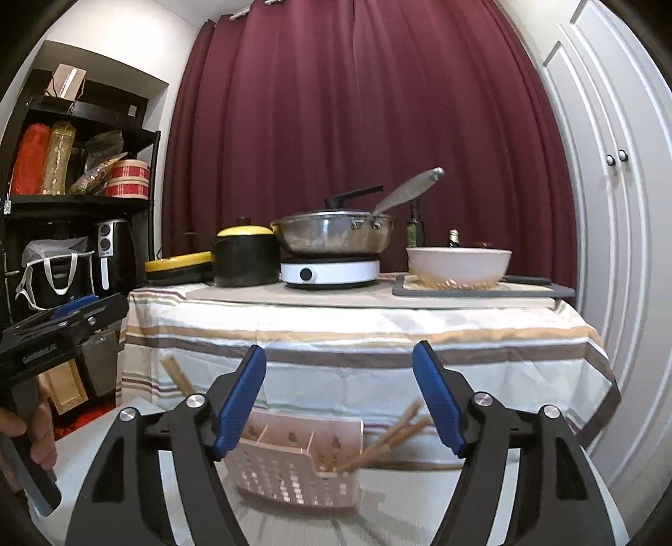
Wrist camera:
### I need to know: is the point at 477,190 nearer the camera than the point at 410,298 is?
no

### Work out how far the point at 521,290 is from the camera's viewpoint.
0.422m

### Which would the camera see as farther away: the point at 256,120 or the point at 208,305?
the point at 256,120

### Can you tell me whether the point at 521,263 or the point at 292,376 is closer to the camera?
the point at 292,376

